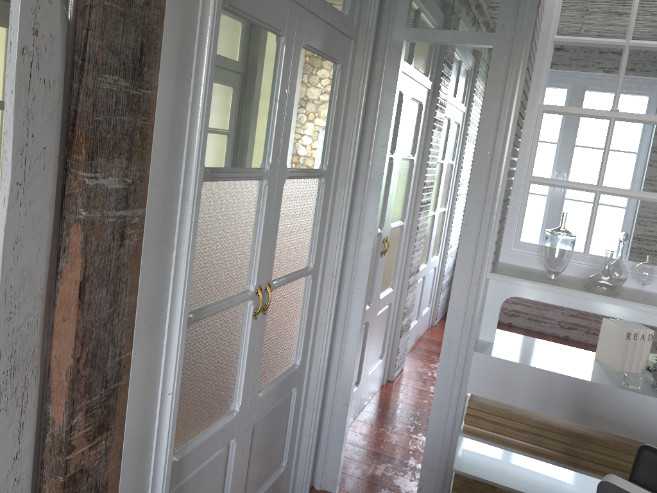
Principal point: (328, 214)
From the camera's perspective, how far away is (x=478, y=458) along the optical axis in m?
2.63

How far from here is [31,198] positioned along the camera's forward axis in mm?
1028

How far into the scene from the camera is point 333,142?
2.36 metres

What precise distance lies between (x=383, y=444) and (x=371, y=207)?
1516mm

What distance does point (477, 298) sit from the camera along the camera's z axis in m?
2.41

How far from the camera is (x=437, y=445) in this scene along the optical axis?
8.28 feet

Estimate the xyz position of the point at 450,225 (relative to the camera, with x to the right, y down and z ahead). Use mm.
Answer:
(1174, 105, 5488)

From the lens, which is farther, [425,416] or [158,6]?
[425,416]

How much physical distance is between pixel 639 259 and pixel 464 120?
9.77ft

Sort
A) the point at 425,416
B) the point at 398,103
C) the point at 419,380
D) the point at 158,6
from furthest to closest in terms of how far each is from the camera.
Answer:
the point at 419,380 > the point at 425,416 > the point at 398,103 > the point at 158,6

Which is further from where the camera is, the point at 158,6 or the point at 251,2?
the point at 251,2

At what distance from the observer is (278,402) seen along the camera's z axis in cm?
233

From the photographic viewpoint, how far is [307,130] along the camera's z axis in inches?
83.8

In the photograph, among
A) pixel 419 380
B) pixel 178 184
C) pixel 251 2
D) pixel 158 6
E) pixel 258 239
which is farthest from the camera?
pixel 419 380

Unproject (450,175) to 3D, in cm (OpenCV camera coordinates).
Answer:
(113, -36, 525)

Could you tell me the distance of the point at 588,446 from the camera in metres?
2.30

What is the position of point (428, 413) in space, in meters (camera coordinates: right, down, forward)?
(0.65, 1.30, 3.71)

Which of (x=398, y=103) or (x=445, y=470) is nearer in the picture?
(x=445, y=470)

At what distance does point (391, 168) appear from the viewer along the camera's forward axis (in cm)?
328

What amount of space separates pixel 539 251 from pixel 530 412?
0.71 metres

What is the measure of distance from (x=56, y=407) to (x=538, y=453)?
1.97 metres

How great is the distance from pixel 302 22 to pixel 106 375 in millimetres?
1263

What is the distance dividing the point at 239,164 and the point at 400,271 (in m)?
2.42
